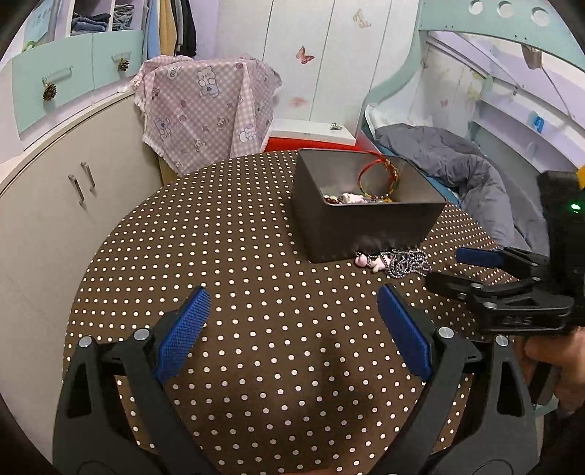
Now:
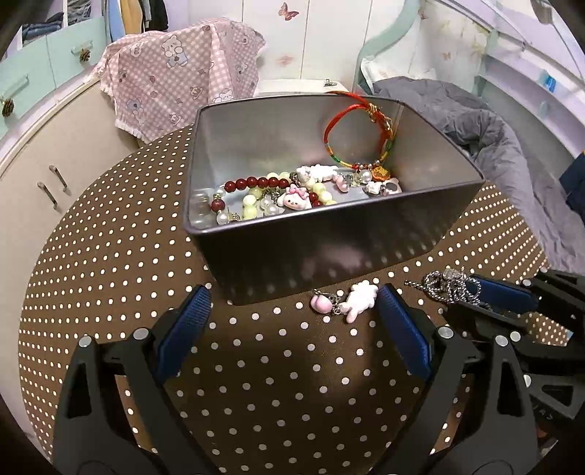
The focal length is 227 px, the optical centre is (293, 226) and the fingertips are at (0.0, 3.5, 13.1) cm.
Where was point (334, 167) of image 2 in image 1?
[361, 196]
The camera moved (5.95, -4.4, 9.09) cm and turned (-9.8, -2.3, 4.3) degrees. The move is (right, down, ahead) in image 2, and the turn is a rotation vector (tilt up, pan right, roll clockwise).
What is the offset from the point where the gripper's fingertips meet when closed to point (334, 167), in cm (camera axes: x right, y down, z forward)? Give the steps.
Same point in image 1: (361, 196)
Lens distortion: too large to triangulate
Estimated depth ≈ 17.2 cm
Right of the camera ≈ 3.2 cm
Down from the camera ≈ -4.6 cm
From the fingertips = (right, down, depth) − fingertips = (3.2, -4.6, 17.2) − (0.0, 3.5, 13.1) = (3.2, -8.1, 4.1) cm
If I closed now, would that point be between the fingertips? no
